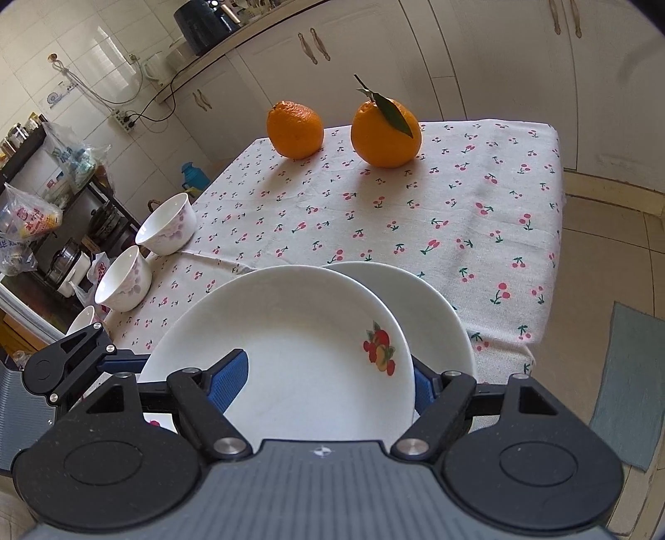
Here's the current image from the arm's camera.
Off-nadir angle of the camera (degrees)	46
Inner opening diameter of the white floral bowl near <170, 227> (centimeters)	10.2
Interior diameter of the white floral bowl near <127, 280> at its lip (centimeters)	10.4
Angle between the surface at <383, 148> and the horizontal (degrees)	90
